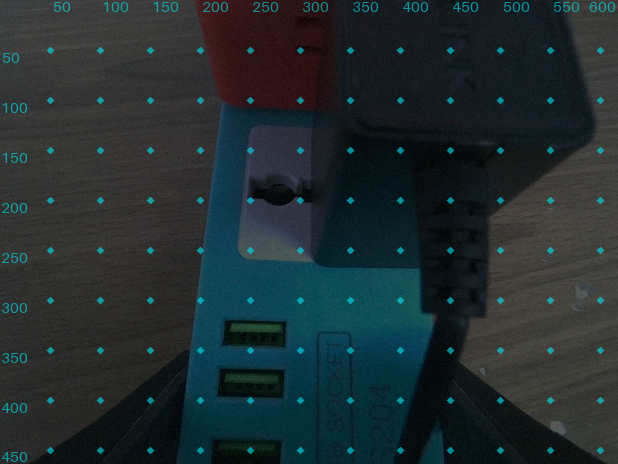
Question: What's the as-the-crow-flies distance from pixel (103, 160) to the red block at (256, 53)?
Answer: My estimate is 2.7 inches.

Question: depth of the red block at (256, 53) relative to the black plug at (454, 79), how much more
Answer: Something like 1.3 inches.

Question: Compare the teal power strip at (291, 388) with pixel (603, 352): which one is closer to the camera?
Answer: That would be the teal power strip at (291, 388).

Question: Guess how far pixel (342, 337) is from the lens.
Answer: Looks like 3.1 inches.

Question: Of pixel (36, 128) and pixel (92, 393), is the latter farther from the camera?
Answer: no

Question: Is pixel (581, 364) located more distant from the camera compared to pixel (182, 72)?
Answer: no

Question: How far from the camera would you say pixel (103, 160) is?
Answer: 4.6 inches, roughly.

